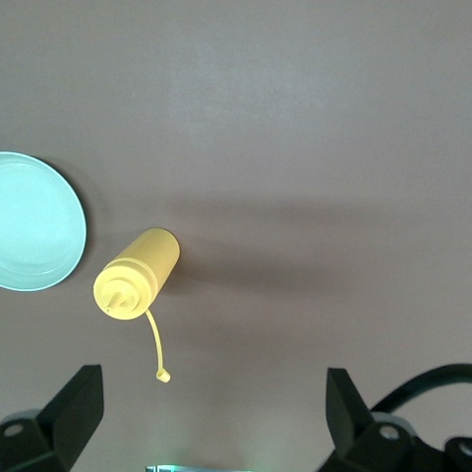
depth to the yellow bottle (cm) = 38.6
the yellow bottle lateral position vs fingertips (cm; count right as positive) = -10.4
